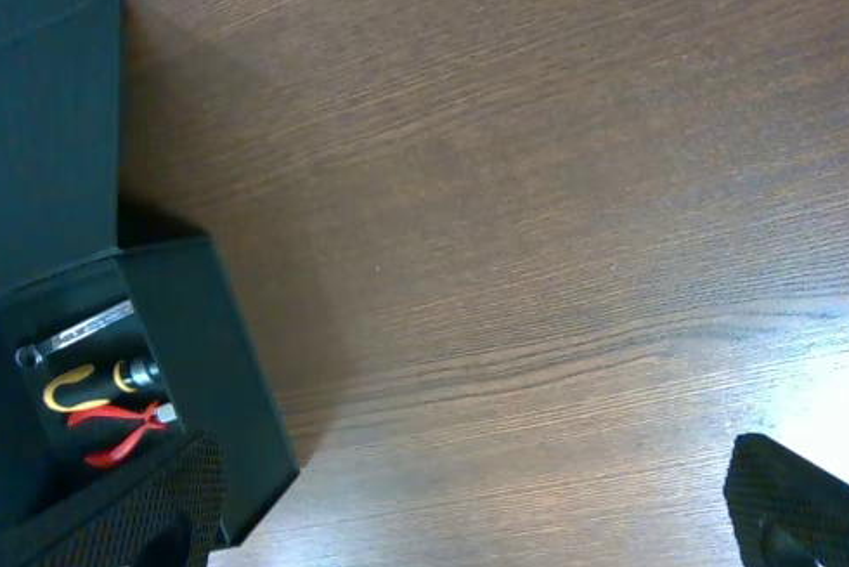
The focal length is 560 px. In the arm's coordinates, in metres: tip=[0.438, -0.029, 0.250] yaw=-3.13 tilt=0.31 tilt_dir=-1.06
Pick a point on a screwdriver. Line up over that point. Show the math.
Screwdriver: at (85, 387)
Where the gripper would land: (541, 246)
Error right in the picture ≈ -0.309 m
Error up in the picture ≈ -0.101 m
Picture right, in the arm's axes = (cos(yaw), sin(yaw)) = (cos(-3.13), sin(-3.13)) = (-1.000, -0.012)
Picture up, in the arm's axes = (-sin(yaw), cos(yaw)) = (0.012, -1.000)
Move = error right * picture right + error up * picture up = -0.309 * (-1.000, -0.012) + (-0.101) * (0.012, -1.000) = (0.308, 0.105) m
New position = tip + move = (0.438, -0.029) + (0.308, 0.105) = (0.746, 0.076) m
Length of the move = sqrt(0.308^2 + 0.105^2) = 0.325 m
Lined up to begin with (within 0.02 m)? 0.325 >= 0.02, so no
